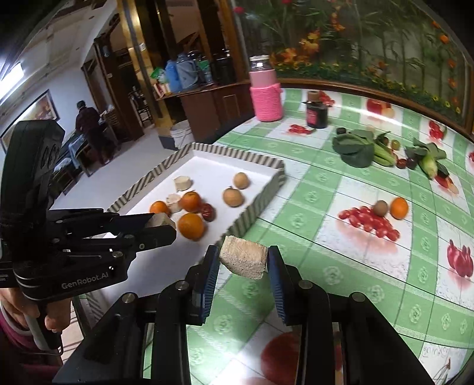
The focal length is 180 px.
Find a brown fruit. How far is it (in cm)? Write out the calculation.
Location: (190, 202)
Edge pixels: (182, 195), (200, 207)
Apparent span = sqrt((200 - 182)**2 + (207 - 195)**2) = 22 px
True span ~ 3.1 cm
Distance = focal length * true span / apparent span = 180 * 3.1 / 22 = 25.4 cm
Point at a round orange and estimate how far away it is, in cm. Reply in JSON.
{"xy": [158, 206], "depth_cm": 25.4}
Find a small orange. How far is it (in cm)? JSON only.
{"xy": [395, 211], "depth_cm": 18.1}
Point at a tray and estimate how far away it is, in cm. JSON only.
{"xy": [211, 166], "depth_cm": 34.5}
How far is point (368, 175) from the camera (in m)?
0.25
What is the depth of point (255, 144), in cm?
37.8
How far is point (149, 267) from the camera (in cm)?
21.1
